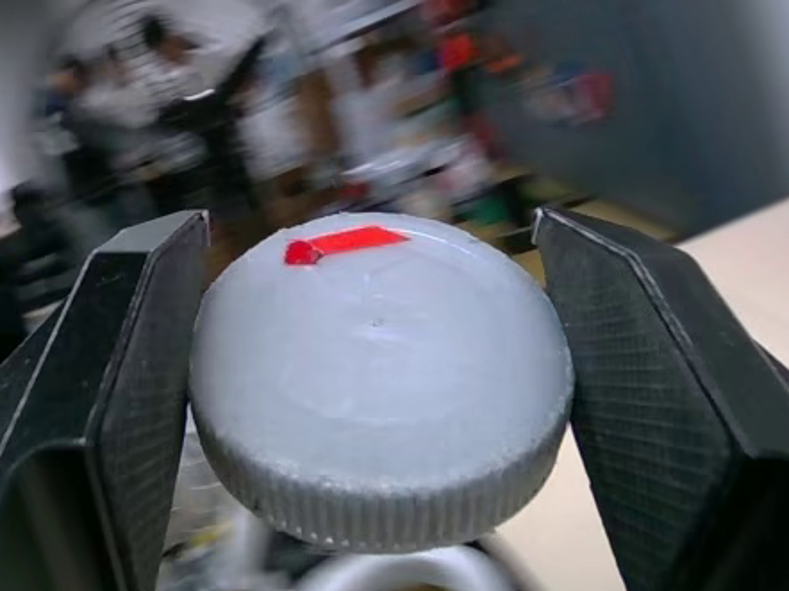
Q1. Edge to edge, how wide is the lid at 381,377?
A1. about 4.4 centimetres

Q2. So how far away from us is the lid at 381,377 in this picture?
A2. about 8.0 centimetres

